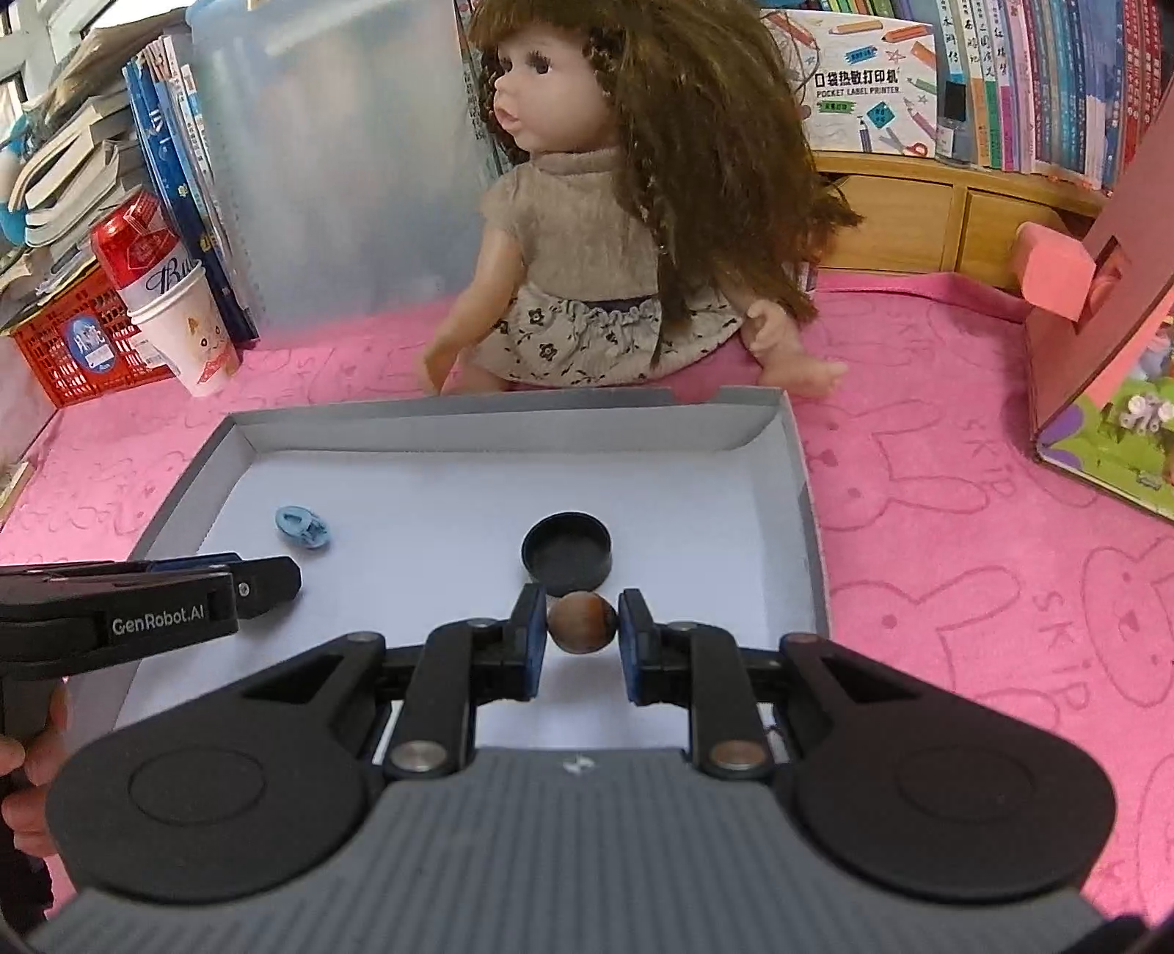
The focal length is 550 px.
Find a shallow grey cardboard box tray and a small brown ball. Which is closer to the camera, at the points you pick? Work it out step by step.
Shallow grey cardboard box tray: at (800, 470), depth: about 18.5 cm
Small brown ball: at (582, 622), depth: about 13.3 cm
Depths: 13.3 < 18.5
Answer: small brown ball
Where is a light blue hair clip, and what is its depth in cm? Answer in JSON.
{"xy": [301, 527], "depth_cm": 23.0}
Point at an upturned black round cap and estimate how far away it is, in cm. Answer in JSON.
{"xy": [567, 552], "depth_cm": 20.5}
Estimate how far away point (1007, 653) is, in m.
0.148
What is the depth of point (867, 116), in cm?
25.7
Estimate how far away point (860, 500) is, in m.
0.210
